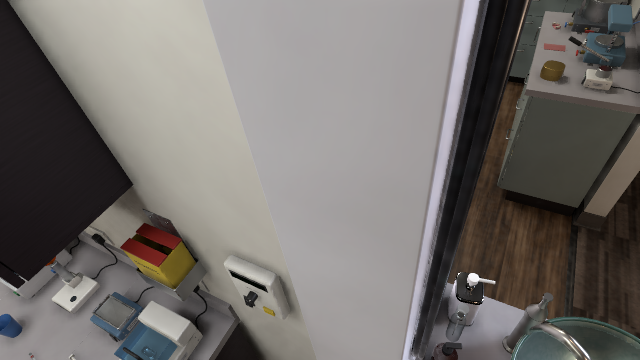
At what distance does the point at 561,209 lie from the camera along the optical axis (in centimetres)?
250.9

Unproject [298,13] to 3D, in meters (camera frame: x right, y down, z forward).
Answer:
(-0.012, -0.094, 0.210)

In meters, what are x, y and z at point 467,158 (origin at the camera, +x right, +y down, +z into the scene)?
(0.123, -0.018, 0.310)

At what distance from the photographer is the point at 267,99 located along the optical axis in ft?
0.891

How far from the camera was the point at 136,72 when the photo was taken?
1.842 ft

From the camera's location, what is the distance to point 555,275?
7.366 ft

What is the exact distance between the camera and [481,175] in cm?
285.3

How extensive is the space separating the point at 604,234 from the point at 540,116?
954 millimetres

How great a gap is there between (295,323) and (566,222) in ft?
7.333

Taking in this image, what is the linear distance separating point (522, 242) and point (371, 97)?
8.482ft

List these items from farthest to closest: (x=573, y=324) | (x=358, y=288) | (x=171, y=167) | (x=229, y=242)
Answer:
(x=573, y=324), (x=229, y=242), (x=171, y=167), (x=358, y=288)

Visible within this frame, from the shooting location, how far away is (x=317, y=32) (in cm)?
21.3

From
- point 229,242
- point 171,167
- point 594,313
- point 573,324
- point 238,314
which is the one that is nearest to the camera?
point 171,167

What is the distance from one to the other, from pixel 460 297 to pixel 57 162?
3.678ft

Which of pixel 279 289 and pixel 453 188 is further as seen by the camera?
pixel 279 289

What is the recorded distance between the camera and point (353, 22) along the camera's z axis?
0.198 metres

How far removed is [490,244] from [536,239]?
0.978 ft

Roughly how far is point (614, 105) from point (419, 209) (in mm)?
2221

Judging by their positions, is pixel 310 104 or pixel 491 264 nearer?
pixel 310 104

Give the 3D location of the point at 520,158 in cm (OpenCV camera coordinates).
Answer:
(128.7, -13.8, 238.5)

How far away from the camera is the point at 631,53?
2.198 metres

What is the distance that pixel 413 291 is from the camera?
368mm

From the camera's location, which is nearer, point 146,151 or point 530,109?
point 146,151
